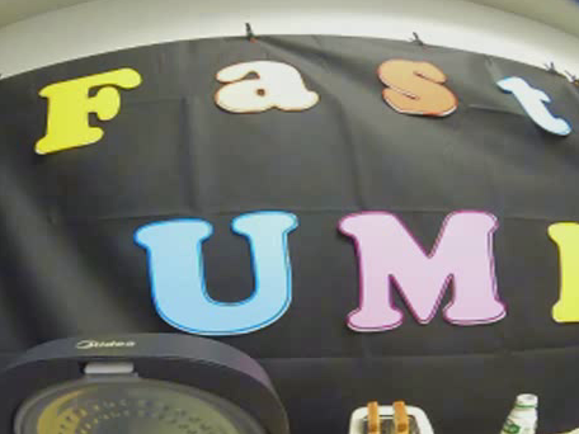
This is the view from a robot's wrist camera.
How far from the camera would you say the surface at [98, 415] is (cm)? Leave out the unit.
24.3
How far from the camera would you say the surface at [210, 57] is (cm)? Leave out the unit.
91.1
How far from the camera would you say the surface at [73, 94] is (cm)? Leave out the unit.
88.6
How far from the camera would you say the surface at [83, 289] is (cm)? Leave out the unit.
76.5
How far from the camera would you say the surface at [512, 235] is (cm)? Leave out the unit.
80.8
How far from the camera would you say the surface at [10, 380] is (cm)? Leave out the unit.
20.4
